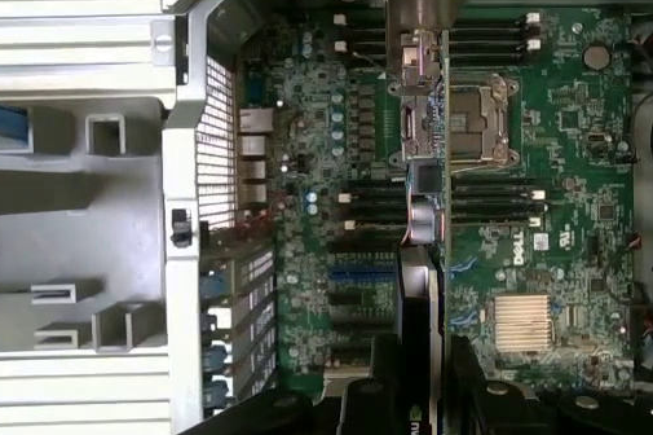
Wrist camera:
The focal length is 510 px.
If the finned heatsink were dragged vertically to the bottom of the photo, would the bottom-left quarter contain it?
no
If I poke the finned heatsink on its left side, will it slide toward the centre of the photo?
no
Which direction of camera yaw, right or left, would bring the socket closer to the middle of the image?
right
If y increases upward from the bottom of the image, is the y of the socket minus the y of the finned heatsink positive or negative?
positive
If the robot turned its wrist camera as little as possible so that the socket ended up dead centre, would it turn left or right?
right
